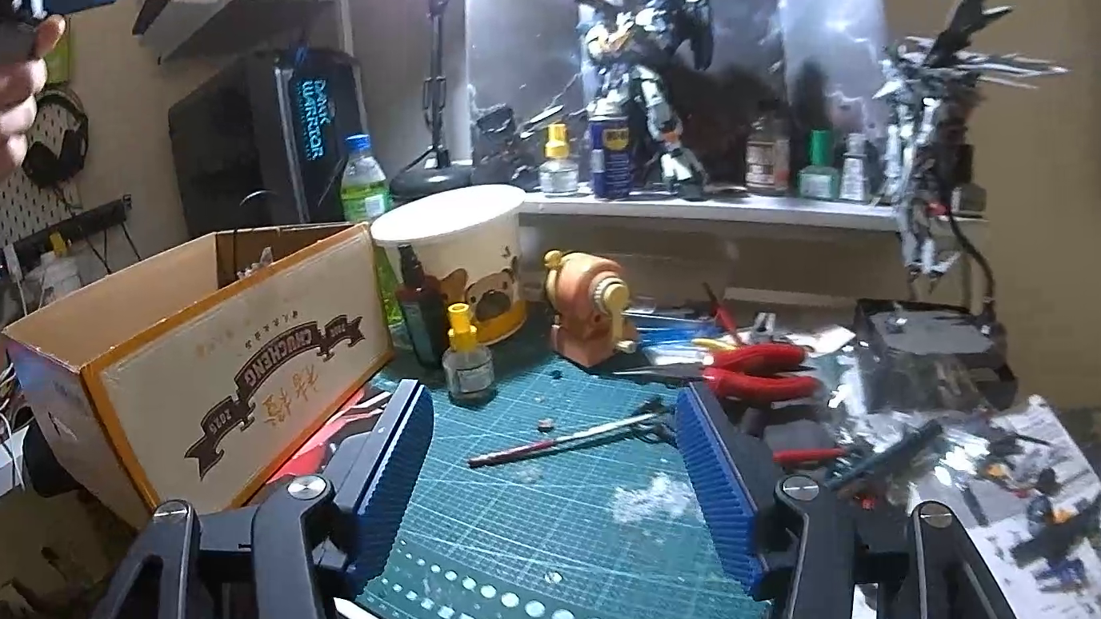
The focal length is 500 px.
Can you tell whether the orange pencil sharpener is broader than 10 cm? no
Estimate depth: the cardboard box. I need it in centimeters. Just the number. 30.9
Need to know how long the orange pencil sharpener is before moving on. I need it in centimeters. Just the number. 11.2
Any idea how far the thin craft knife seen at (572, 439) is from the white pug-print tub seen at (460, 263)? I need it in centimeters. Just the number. 21.2
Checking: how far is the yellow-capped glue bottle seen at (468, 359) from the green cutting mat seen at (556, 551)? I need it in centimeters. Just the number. 20.9
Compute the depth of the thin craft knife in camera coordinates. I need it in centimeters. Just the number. 36.7
